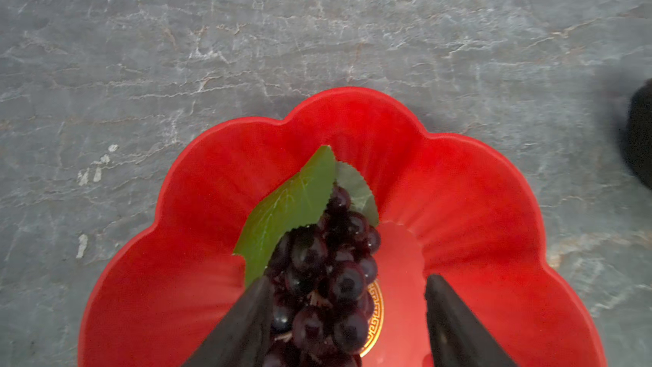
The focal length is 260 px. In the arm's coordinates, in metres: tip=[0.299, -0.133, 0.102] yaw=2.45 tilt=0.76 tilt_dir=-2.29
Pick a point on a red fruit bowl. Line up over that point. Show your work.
Red fruit bowl: pixel (461, 228)
Spot straight below the gripper: (337, 278)
Error right in the image ≈ 0.080 m
Error up in the image ≈ 0.022 m
Image right, in the arm's axes = (cos(yaw), sin(yaw)) = (cos(2.45), sin(2.45)) = (-0.770, 0.638)
Image up, in the arm's axes = (-sin(yaw), cos(yaw)) = (-0.638, -0.770)
Move = error right * image right + error up * image up = 0.080 * (-0.770, 0.638) + 0.022 * (-0.638, -0.770) = (-0.076, 0.034) m
Goal = tip + move = (0.299, -0.133) + (-0.076, 0.034) = (0.223, -0.099) m
Length of the move = sqrt((-0.076)^2 + 0.034^2) = 0.083 m
Lined up already (within 0.02 m)? 0.083 >= 0.02, so no
